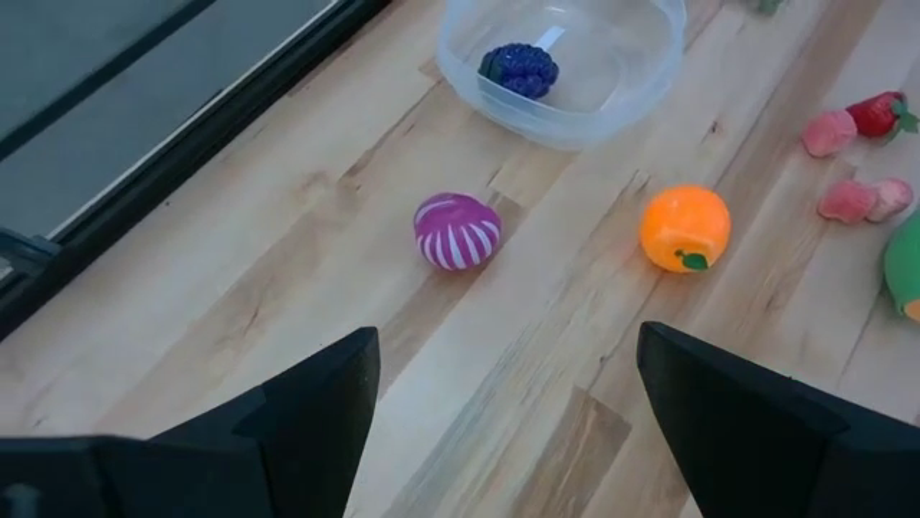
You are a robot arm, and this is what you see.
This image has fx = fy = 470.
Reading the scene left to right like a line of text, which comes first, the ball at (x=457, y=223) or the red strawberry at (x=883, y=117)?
the ball
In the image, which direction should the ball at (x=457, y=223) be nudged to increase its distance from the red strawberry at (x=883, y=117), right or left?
left
